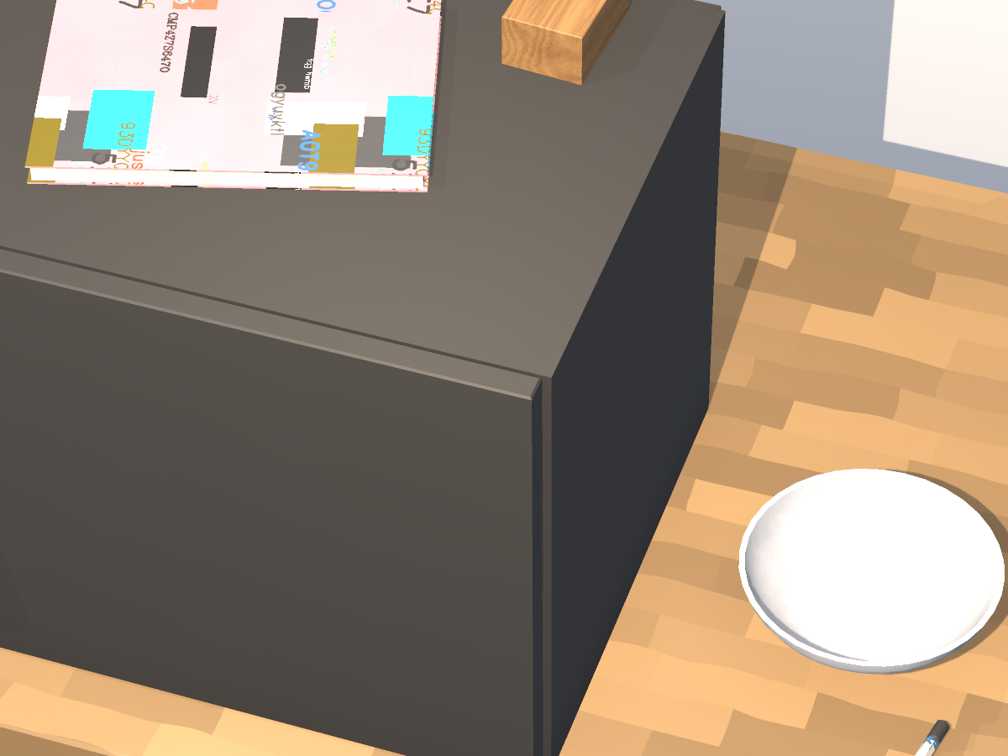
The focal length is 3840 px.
Looking at this photo, what's the depth of the bowl seen at column 871, row 570? (Unit: meters) roughly 1.96 m
Estimate the distance between the camera and the book seen at column 238, row 94. (Unit: meters) roughly 1.80 m
What distance separates the book seen at column 238, row 94 from point column 633, row 603? (Unit: meters) roughly 0.35 m
I'd like the distance from the camera to point column 343, row 157. (Unit: meters) roughly 1.77 m
